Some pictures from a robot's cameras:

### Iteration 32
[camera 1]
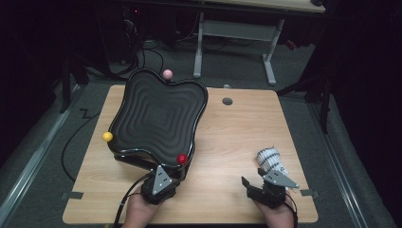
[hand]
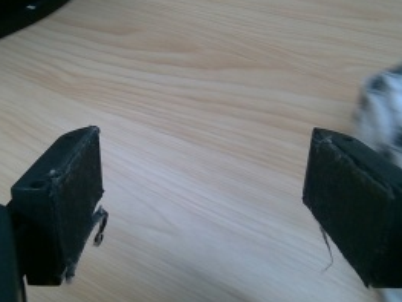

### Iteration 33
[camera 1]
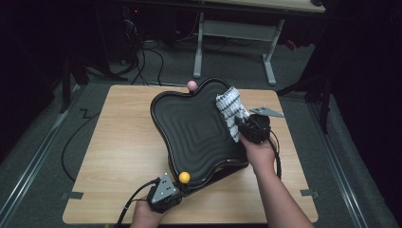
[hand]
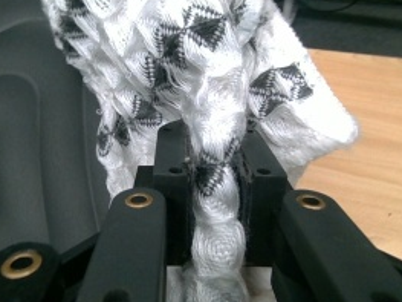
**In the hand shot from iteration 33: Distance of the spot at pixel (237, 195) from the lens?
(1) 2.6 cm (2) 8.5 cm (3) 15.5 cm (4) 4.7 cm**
2

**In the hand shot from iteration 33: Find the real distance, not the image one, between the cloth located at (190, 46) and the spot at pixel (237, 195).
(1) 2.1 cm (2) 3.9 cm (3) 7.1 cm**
2

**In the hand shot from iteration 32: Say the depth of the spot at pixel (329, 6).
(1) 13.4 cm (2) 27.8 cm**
2

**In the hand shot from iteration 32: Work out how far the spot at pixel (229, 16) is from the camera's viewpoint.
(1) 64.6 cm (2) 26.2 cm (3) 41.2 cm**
2

